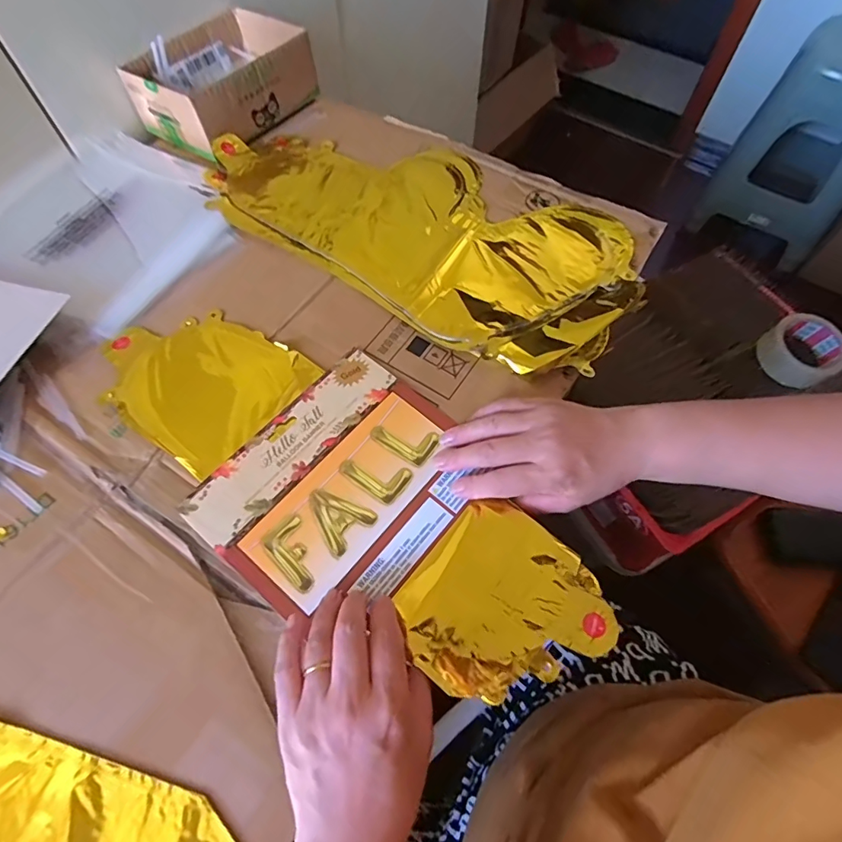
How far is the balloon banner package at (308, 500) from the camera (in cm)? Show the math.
Edges: (430, 403), (250, 585)
Actual size ≈ 19.7 cm
Apparent size = √((430 - 250)² + (585 - 403)²) = 256 px
Focal length ≈ 480 px
Depth = focal length · actual size / apparent size = 480 · 19.7 / 256 = 36.9 cm
